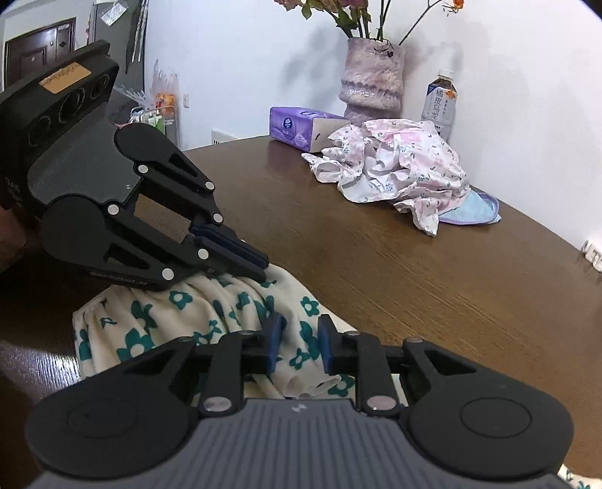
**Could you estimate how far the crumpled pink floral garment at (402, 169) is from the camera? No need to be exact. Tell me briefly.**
About 31 centimeters from the camera.

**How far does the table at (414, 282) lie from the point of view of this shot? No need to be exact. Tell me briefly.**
Roughly 23 centimeters.

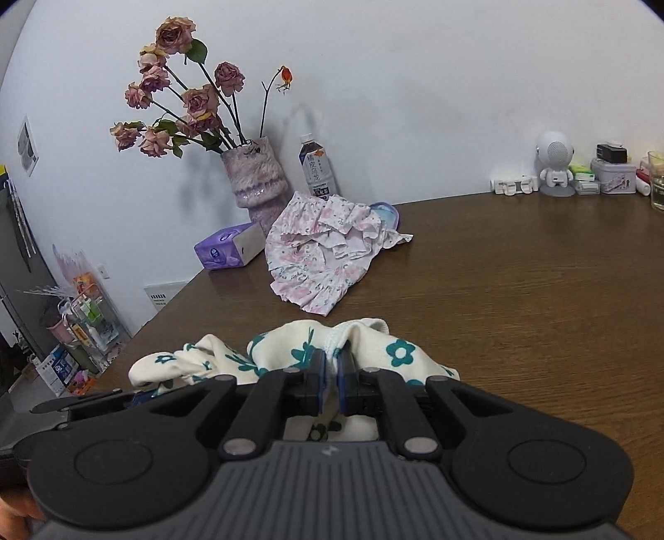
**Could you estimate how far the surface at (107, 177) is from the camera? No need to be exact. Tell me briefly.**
About 99 centimeters from the camera.

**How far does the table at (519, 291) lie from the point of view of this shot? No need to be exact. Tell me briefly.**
Roughly 32 centimeters.

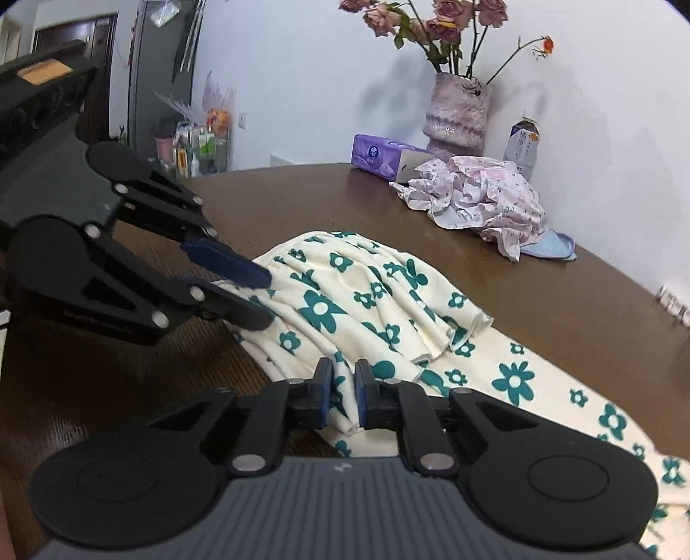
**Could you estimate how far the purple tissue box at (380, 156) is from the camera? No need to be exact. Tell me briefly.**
About 56 centimeters from the camera.

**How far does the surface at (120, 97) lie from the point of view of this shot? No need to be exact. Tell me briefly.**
Roughly 224 centimeters.

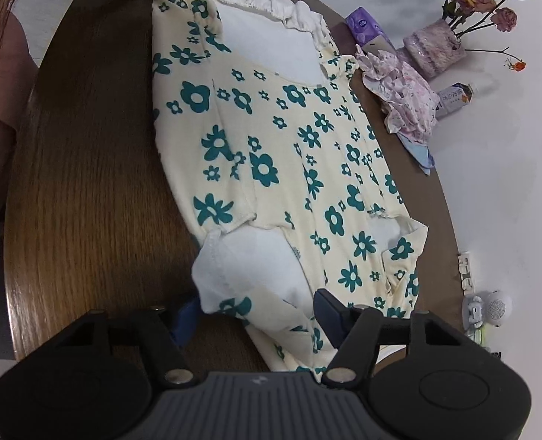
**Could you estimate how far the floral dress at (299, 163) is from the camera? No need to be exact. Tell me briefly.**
About 25 centimeters from the camera.

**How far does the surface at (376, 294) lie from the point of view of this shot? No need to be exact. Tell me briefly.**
Roughly 27 centimeters.

